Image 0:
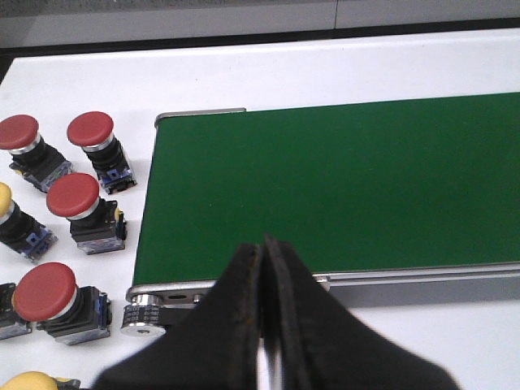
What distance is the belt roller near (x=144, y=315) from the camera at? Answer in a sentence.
From the look of it, the belt roller near (x=144, y=315) is 24.7 cm from the camera.

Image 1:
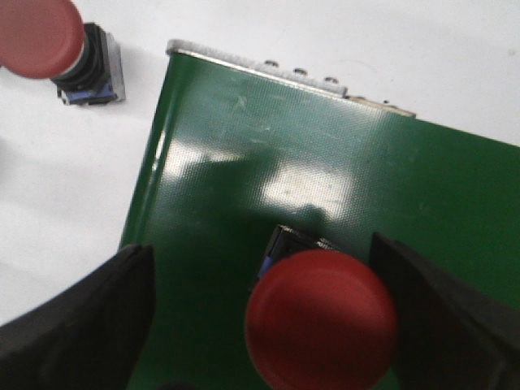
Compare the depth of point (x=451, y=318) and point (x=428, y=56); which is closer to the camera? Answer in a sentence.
Of point (x=451, y=318) and point (x=428, y=56), the shallower in depth is point (x=451, y=318).

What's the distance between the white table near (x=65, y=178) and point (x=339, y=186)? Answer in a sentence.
The distance separating the white table near (x=65, y=178) and point (x=339, y=186) is roughly 16.2 cm.

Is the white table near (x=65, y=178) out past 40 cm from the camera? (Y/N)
N

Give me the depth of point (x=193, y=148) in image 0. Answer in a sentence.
The camera is separated from point (x=193, y=148) in image 0 by 32.2 cm.

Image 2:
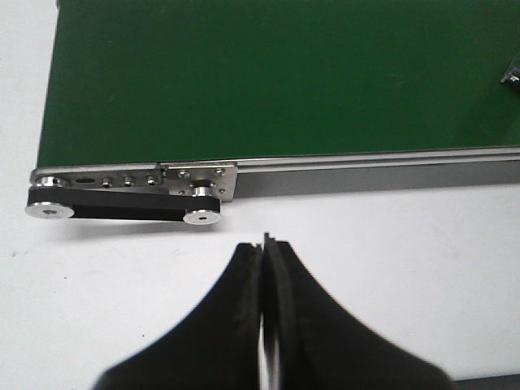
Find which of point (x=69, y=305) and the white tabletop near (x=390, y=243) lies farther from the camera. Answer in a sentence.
Comparing how far point (x=69, y=305) and the white tabletop near (x=390, y=243) are from the camera, the farther is the white tabletop near (x=390, y=243).

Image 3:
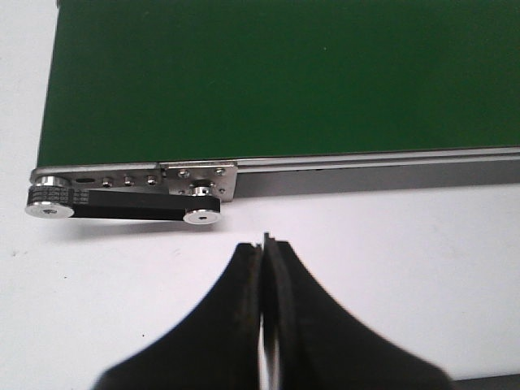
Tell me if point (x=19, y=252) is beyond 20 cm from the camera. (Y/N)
Y

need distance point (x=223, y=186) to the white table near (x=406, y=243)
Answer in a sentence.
The distance separating point (x=223, y=186) and the white table near (x=406, y=243) is roughly 16.1 cm.

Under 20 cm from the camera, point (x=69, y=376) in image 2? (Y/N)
N

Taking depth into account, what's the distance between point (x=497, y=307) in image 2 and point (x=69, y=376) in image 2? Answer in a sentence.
In the real scene, point (x=497, y=307) in image 2 and point (x=69, y=376) in image 2 are separated by 32.2 cm, point to point.

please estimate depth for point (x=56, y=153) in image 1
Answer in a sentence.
Measured from the camera, point (x=56, y=153) in image 1 is 23.7 cm away.

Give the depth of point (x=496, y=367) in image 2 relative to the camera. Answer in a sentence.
From where the picture was taken, point (x=496, y=367) in image 2 is about 29.9 cm away.

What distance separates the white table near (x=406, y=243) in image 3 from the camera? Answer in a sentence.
The photo places the white table near (x=406, y=243) in image 3 at a depth of 33.6 cm.

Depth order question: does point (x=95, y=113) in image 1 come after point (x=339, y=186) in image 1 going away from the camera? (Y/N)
Y

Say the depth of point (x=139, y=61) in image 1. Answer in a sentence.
Point (x=139, y=61) in image 1 is at a depth of 24.0 cm.

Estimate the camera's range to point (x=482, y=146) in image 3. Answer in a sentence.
Point (x=482, y=146) in image 3 appears at a camera distance of 29.9 cm.

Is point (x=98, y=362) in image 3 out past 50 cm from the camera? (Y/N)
N

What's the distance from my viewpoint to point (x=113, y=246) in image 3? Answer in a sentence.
Relative to the camera, point (x=113, y=246) in image 3 sits at a depth of 31.0 cm.

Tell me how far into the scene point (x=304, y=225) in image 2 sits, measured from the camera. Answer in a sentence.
Point (x=304, y=225) in image 2 sits 33.3 cm from the camera.

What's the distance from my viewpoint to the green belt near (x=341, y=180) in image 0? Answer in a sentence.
The green belt near (x=341, y=180) in image 0 appears at a camera distance of 29.7 cm.

